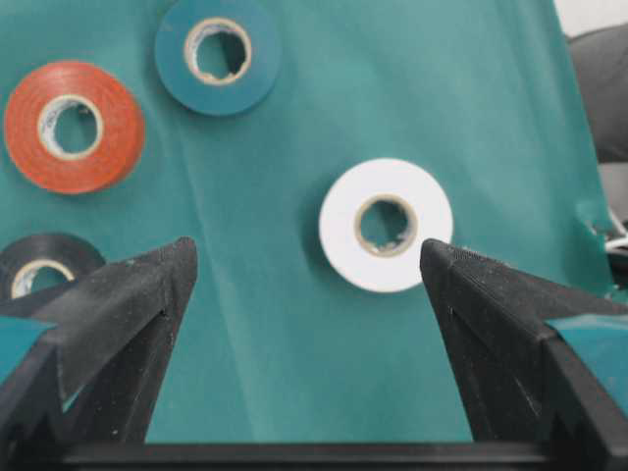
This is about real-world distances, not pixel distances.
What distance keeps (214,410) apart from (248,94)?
19.2 centimetres

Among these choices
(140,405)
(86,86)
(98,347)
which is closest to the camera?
(98,347)

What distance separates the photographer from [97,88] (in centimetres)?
35.6

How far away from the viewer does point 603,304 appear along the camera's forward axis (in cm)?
11.0

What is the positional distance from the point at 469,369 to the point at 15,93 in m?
0.319

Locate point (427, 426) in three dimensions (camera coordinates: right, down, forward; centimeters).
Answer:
(7.5, 12.1, 38.6)

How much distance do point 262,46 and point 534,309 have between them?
286 mm

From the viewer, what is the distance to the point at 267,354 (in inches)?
15.04

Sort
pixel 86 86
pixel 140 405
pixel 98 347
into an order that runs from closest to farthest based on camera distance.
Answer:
pixel 98 347, pixel 140 405, pixel 86 86

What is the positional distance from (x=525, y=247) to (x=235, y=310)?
0.181 metres

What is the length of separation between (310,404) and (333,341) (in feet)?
0.135

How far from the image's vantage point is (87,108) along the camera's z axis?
369mm

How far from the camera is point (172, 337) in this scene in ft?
0.479

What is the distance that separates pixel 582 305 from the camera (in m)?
0.109

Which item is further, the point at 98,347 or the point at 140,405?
the point at 140,405

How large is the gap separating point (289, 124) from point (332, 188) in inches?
1.92

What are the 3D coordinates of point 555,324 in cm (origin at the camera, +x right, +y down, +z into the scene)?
(4.0, 1.5, 10.0)

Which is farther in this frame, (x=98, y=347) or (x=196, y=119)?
(x=196, y=119)

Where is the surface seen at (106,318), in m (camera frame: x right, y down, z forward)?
(-0.034, 0.015, 0.106)

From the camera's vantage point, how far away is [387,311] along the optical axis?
1.255 ft

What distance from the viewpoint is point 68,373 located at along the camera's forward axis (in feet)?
0.302

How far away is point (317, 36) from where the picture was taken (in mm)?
375
